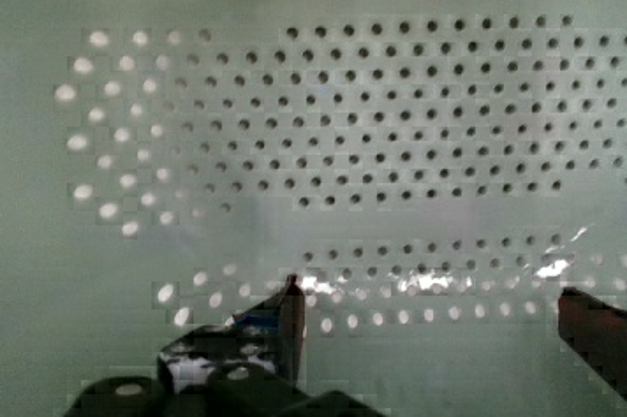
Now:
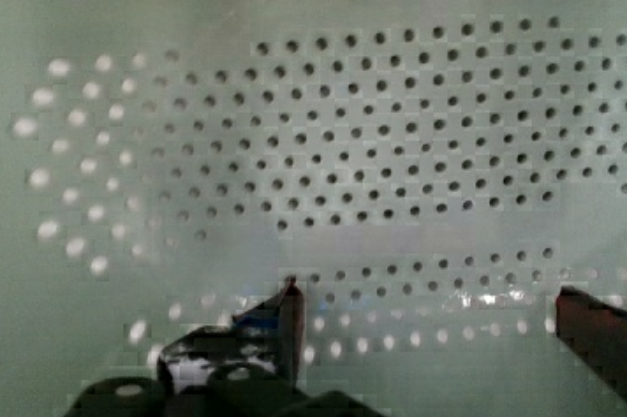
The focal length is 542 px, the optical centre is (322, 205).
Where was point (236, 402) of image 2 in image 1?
on the gripper
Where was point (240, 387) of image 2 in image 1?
on the gripper
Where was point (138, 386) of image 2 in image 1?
on the gripper
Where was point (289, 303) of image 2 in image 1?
on the gripper
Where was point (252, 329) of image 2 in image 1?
on the gripper
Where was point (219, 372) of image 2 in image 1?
on the gripper
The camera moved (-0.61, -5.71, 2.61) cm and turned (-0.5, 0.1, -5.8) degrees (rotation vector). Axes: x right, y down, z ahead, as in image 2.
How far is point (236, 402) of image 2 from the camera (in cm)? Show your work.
Match in image 1: it moves with the camera, so can't triangulate
Depth by eye ~ 9.5 cm
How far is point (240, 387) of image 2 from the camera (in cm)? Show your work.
Match in image 1: it moves with the camera, so can't triangulate
Depth by eye ~ 9.8 cm
